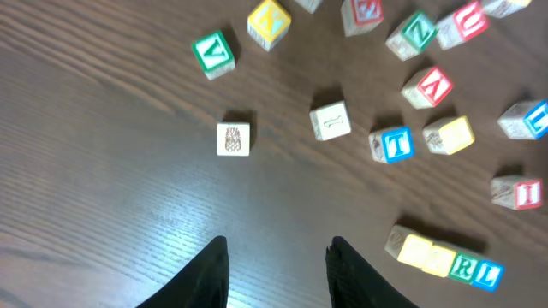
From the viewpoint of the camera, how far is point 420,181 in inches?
12.40

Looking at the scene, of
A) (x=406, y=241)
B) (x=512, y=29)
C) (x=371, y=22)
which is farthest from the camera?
(x=512, y=29)

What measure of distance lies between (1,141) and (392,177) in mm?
402

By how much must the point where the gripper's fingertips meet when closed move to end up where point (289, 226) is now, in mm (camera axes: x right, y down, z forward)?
(16, 45, 209)

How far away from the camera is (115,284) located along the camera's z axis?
0.953 feet

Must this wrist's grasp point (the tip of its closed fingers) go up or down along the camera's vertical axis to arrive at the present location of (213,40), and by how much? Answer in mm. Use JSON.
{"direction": "up", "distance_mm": 137}

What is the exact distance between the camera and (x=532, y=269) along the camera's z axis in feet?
1.11

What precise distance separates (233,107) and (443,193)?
257mm

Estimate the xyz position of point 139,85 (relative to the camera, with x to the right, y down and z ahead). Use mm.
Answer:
(-136, -69, 277)

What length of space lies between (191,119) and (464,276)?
0.34m

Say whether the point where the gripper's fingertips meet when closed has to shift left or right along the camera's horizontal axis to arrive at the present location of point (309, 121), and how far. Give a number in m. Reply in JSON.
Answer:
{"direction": "right", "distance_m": 0.037}

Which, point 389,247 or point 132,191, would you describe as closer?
point 132,191

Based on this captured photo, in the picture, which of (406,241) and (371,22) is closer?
(371,22)

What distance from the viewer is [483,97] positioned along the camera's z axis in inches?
12.35

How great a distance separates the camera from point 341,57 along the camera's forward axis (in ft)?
0.96

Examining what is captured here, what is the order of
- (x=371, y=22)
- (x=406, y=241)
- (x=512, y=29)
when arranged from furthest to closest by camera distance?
1. (x=512, y=29)
2. (x=406, y=241)
3. (x=371, y=22)

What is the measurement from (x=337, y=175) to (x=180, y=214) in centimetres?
17.3

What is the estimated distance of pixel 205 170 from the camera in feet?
0.95

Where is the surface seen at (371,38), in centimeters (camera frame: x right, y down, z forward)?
(10.2, -12.4, 29.6)

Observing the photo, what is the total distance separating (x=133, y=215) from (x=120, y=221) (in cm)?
1.4

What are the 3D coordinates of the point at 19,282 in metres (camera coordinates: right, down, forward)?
(-0.260, 0.130, 0.280)

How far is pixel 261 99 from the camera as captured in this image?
290 millimetres

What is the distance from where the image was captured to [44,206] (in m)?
0.28

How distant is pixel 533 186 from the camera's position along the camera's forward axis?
11.64 inches

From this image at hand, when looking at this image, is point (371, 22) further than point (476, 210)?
No

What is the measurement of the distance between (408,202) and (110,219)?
0.32 meters

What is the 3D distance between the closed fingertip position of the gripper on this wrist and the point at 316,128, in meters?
0.20
